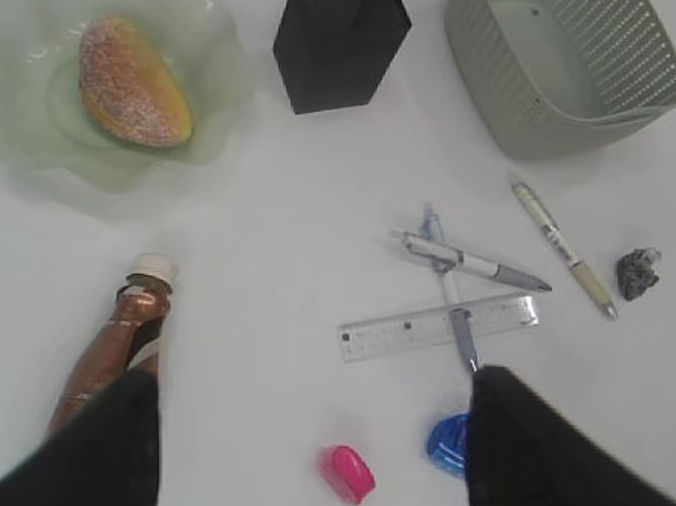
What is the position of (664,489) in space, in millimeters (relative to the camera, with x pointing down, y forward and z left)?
(180, 599, -248)

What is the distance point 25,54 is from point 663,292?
0.566 m

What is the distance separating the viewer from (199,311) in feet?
1.812

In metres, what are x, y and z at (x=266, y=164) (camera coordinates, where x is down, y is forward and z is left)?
(-0.073, 0.616, 0.059)

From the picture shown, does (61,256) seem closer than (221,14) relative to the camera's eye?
Yes

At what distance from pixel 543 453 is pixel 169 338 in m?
0.471

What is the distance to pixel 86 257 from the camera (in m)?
0.544

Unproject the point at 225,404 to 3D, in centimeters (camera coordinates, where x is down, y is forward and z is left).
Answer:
(10.6, 53.2, 7.9)

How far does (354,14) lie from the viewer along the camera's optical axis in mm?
639

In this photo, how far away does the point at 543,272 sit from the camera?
2.120ft

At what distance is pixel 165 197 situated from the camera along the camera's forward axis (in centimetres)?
58.0

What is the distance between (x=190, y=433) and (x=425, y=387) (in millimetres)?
179

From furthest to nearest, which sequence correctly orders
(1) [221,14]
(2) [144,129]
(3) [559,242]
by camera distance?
(3) [559,242] → (1) [221,14] → (2) [144,129]

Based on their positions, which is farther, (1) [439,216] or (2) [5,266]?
(1) [439,216]

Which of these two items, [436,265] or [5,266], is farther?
[436,265]

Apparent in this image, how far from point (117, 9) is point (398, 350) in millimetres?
357

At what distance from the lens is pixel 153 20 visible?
2.008 ft

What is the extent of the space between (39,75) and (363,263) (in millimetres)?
297

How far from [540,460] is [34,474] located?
0.192 feet

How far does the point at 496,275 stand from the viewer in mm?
622

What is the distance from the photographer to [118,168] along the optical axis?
56.6cm

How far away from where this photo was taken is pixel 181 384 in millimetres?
529

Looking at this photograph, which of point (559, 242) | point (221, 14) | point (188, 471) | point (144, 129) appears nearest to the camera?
point (188, 471)
